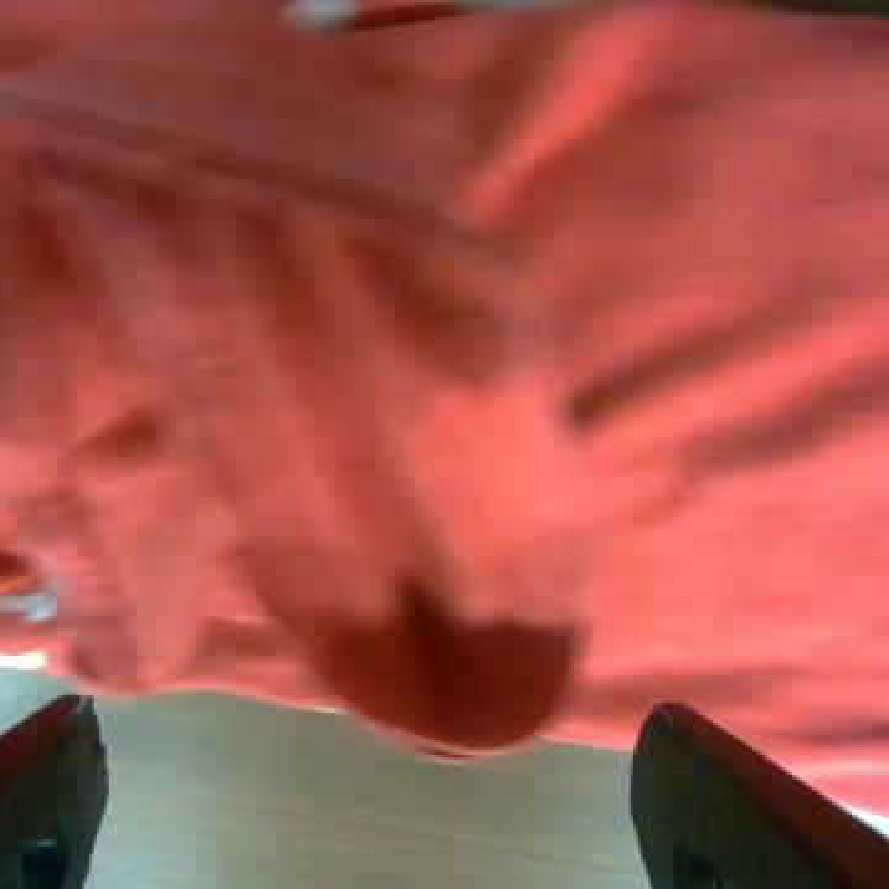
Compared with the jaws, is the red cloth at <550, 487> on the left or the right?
right
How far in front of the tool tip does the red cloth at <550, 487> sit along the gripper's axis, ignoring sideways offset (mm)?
around 74 millimeters
